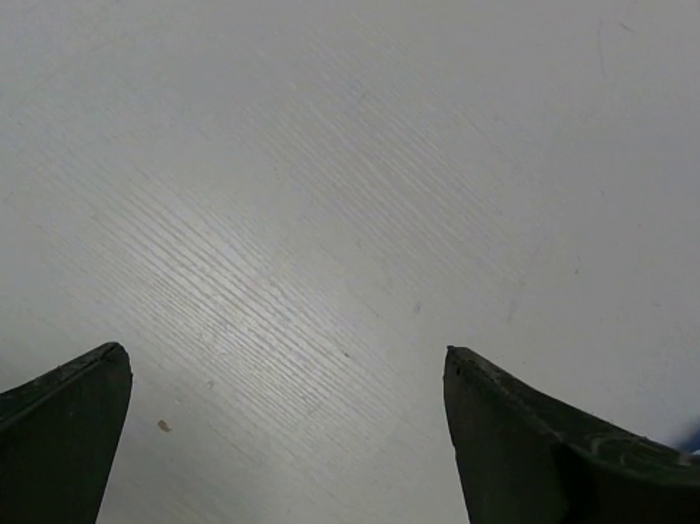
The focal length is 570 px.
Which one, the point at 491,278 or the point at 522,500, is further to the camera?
the point at 491,278

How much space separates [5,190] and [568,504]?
266mm

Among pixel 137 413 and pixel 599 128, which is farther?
pixel 599 128

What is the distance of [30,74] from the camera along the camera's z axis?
265mm

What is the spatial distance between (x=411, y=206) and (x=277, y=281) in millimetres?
94

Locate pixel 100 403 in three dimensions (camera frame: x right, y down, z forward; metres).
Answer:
(-0.057, 0.032, 0.123)

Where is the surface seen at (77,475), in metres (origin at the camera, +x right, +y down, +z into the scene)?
(-0.056, 0.044, 0.110)

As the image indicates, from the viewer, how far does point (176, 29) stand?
298mm

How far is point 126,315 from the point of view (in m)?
0.263

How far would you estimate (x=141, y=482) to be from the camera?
0.830 feet

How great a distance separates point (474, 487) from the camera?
0.121 metres

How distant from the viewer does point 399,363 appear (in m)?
0.316

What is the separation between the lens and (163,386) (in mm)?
265

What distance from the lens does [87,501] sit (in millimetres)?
115

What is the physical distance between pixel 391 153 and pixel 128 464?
219 millimetres

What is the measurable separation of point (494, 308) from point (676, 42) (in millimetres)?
266

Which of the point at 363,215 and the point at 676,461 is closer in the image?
the point at 676,461

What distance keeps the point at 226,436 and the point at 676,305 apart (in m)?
0.322

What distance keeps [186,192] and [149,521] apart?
6.36 inches

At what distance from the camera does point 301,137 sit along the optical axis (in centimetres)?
31.6

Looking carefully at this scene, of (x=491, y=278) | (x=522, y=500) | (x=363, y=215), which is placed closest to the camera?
(x=522, y=500)

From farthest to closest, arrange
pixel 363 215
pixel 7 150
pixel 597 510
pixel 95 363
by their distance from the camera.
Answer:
pixel 363 215 > pixel 7 150 > pixel 95 363 > pixel 597 510

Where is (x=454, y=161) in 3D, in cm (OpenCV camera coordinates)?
(6.3, -6.0, 35.3)
